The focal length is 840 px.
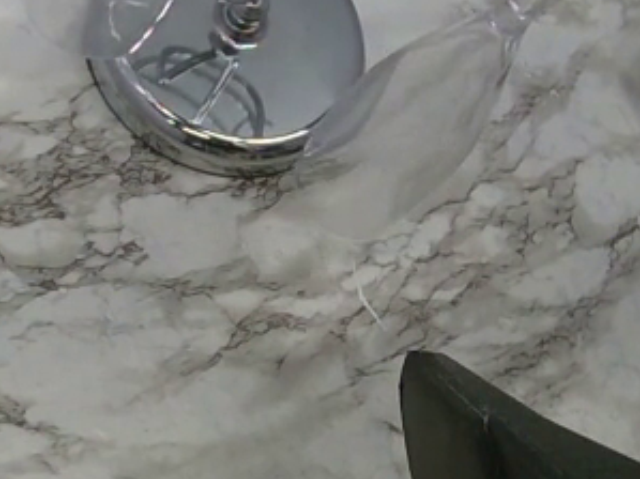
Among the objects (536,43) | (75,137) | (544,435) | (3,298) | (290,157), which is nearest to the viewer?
(544,435)

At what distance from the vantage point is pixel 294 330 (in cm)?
39.9

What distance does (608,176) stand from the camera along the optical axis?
0.514 meters

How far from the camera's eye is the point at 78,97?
391 mm

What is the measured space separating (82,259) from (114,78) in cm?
8.7

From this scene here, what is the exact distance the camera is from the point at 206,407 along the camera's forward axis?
37.0cm

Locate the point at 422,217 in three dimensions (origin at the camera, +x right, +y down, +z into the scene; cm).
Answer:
(5.3, -1.1, 45.0)

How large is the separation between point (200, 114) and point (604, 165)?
25.4cm

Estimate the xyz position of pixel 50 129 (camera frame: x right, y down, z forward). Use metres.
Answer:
(-0.125, -0.051, 0.380)

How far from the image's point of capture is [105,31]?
33.4 centimetres

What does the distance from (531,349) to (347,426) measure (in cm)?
11.7

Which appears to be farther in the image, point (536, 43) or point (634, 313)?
point (536, 43)

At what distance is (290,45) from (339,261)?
111 millimetres

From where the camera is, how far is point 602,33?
0.551 metres

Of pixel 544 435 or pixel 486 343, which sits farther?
pixel 486 343

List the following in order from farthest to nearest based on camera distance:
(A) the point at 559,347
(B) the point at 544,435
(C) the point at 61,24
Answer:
1. (A) the point at 559,347
2. (C) the point at 61,24
3. (B) the point at 544,435

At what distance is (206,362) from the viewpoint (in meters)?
0.377

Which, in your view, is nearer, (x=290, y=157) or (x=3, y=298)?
(x=3, y=298)

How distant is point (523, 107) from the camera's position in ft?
1.652

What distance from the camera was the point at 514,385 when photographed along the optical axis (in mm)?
441

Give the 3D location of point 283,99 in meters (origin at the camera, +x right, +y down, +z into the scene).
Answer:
(-0.019, -0.068, 0.415)

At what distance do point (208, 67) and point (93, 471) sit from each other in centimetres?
19.4

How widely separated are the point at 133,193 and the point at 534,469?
1.041 ft
